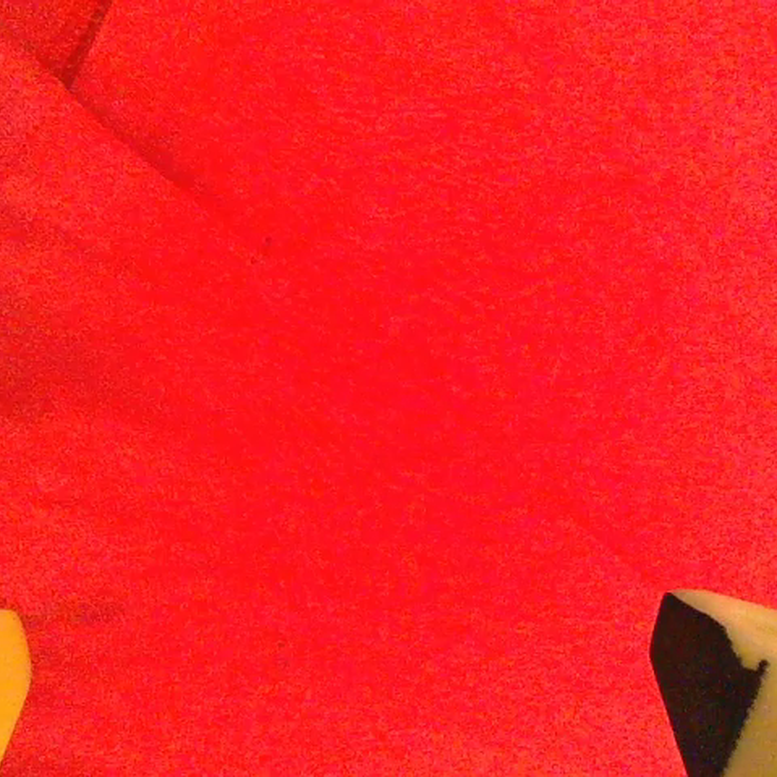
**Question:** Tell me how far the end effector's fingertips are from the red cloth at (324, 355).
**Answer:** ~7.0 cm.

